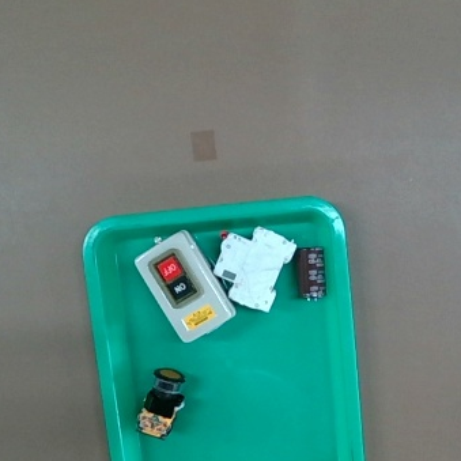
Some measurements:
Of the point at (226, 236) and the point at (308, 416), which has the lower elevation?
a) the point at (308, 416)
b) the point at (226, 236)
a) the point at (308, 416)
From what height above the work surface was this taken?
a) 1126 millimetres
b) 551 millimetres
b) 551 millimetres
